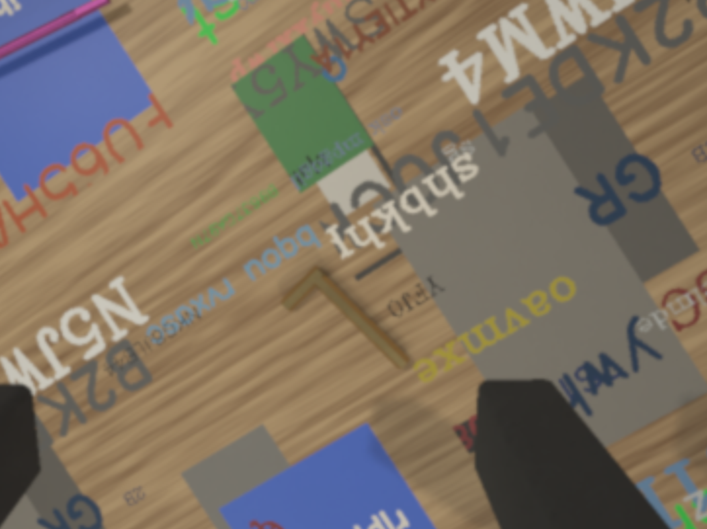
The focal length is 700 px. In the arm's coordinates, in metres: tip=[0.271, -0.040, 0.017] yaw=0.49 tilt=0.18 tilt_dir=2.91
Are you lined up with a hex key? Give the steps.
Hex key: pixel (348, 311)
Spot straight below the gripper: (327, 312)
Gap right in the image: about 0.006 m
Gap up in the image: about 0.001 m
Image right, in the arm's axes = (cos(yaw), sin(yaw)) = (cos(0.49), sin(0.49)) = (0.882, 0.471)
Image up, in the arm's axes = (-sin(yaw), cos(yaw)) = (-0.471, 0.882)
Move = gap right * image right + gap up * image up = 0.006 * (0.882, 0.471) + 0.001 * (-0.471, 0.882) = (0.005, 0.004) m
Target = tip + move = (0.271, -0.040) + (0.005, 0.004) = (0.276, -0.036) m
Distance to move = sqrt(0.005^2 + 0.004^2) = 0.006 m
Lined up (within 0.02 m)? 0.006 < 0.02, so yes
